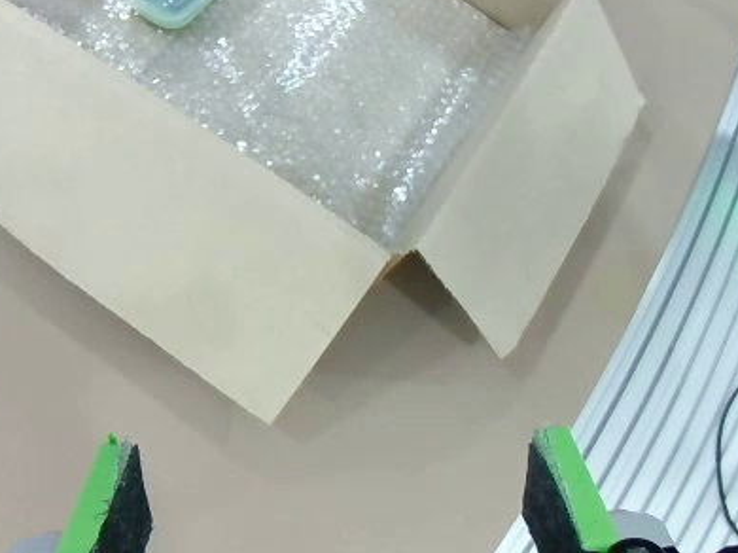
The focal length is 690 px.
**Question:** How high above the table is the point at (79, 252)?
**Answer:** about 4.4 centimetres

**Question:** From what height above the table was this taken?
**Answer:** about 45.5 centimetres

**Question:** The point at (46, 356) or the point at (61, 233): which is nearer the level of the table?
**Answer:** the point at (46, 356)

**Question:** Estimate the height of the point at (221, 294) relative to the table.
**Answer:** about 6.3 centimetres

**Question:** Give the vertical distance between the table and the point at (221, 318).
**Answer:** about 5.6 centimetres

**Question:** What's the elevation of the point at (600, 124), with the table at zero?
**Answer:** about 5.9 centimetres

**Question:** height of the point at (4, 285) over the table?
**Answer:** about 0.0 centimetres

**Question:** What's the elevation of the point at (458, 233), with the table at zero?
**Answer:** about 10.0 centimetres

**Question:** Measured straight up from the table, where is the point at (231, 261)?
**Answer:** about 7.3 centimetres

